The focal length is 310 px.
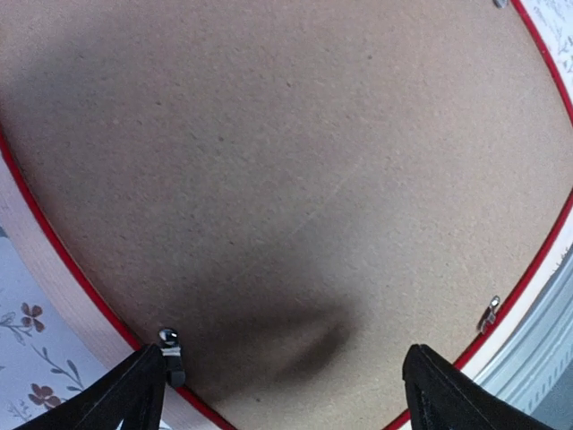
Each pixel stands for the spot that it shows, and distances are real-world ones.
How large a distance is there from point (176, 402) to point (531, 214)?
0.215 meters

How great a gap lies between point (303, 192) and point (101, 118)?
0.263 feet

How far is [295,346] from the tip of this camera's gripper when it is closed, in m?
0.022

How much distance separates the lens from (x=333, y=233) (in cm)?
11.5

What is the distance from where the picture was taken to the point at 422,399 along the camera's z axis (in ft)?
0.259

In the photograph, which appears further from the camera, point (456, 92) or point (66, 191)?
point (456, 92)

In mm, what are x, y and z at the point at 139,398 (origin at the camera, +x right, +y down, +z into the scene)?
(-44, 57, 74)

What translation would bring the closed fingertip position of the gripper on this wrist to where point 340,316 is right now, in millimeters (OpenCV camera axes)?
(23, -9, 25)

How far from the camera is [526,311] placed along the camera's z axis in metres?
0.156

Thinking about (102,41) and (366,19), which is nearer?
(102,41)

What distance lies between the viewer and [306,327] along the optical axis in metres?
0.115

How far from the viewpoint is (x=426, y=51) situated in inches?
4.86

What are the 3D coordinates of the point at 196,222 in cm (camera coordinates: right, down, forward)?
(-3.1, 0.4, 10.4)

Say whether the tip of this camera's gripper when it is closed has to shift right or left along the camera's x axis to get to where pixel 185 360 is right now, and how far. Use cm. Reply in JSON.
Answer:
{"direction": "left", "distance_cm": 3.9}

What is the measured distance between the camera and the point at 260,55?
4.17 inches

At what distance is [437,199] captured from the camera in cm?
12.7

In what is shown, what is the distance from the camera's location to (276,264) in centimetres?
11.1

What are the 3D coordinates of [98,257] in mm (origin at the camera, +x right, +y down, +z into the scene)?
(-68, 17, 97)

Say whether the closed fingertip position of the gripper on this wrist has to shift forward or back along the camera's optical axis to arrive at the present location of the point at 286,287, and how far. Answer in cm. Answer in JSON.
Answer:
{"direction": "forward", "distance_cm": 1.9}

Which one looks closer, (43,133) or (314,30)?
(43,133)

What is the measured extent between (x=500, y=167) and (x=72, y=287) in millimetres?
207

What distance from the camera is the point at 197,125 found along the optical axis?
0.102 m

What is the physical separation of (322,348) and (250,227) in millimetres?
59

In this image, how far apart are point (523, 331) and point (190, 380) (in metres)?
0.223

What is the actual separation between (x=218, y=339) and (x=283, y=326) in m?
0.026
